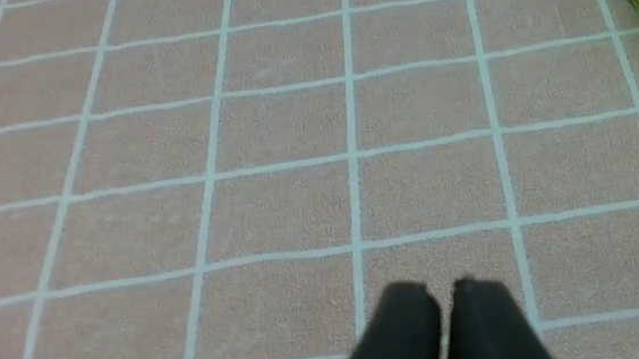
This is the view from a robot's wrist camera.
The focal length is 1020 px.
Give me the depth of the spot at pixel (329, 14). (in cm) Approx. 38.1 centimetres.
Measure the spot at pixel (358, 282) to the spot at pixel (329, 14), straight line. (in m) Approx. 0.129 metres.
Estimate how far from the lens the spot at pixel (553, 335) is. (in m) Approx. 0.265 metres.
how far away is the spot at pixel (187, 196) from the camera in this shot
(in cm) Approx. 32.6 centimetres.
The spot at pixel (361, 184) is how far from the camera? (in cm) Approx. 31.6 centimetres.
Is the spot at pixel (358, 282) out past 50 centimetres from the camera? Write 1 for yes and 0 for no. 0
